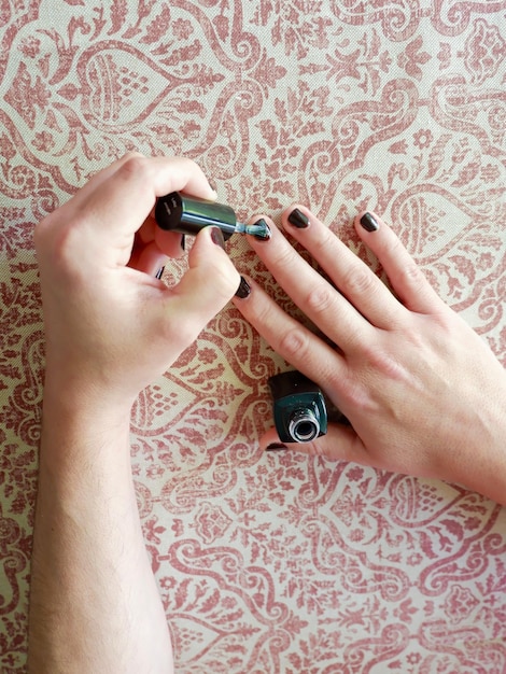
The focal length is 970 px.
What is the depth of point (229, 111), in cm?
61.8
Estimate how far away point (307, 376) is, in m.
0.630
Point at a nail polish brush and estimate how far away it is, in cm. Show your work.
Pixel: (202, 216)
Opposite edges: (155, 208), (269, 230)
Size in pixels = sqrt((269 - 155)^2 + (230 - 208)^2) = 116 px
Actual size ≈ 6.6 cm
Depth = focal length * actual size / size in pixels = 970 * 6.6 / 116 = 55.2 cm
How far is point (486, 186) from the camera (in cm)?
63.9
